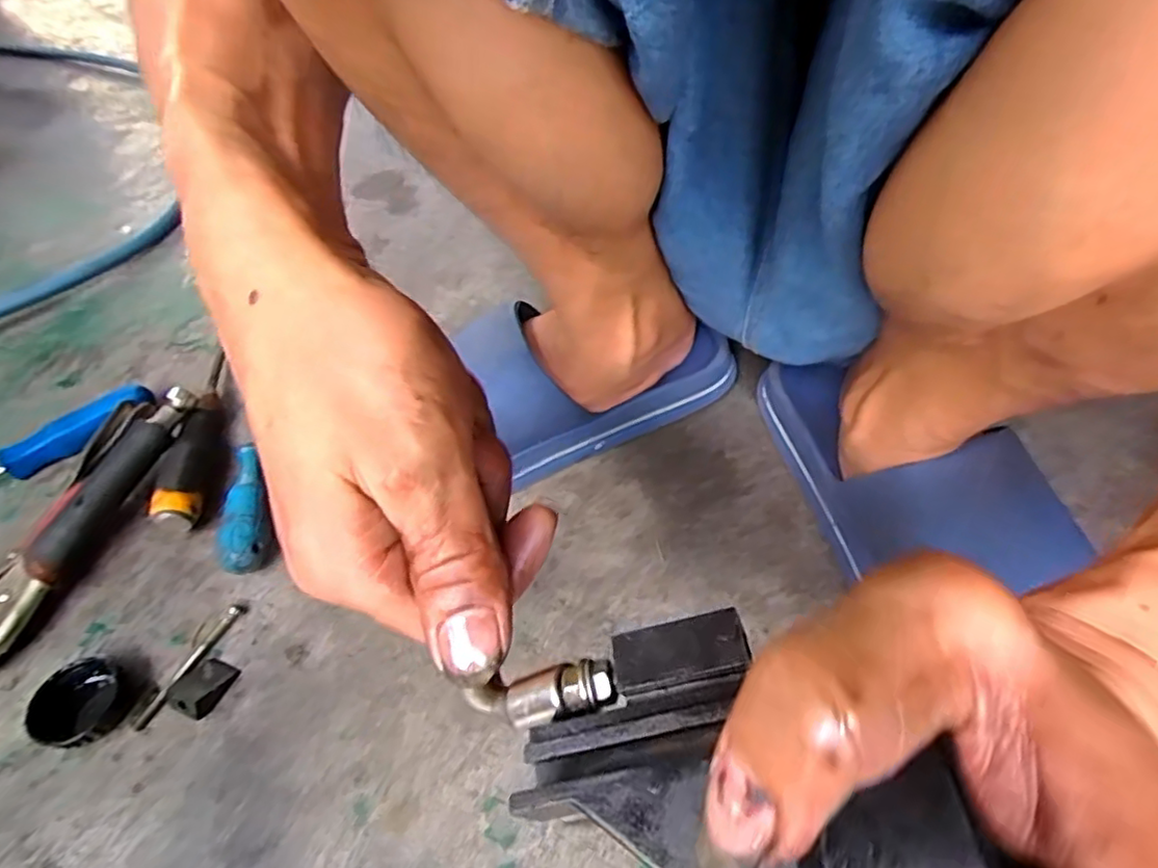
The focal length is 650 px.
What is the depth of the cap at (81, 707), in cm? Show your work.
Edges: (28, 704), (121, 704)
Physical size: about 5.1 cm
Size in the image = 121 - 28 = 93 px
Distance = focal length * physical size / size in the image = 650 * 5.1 / 93 = 35.6 cm
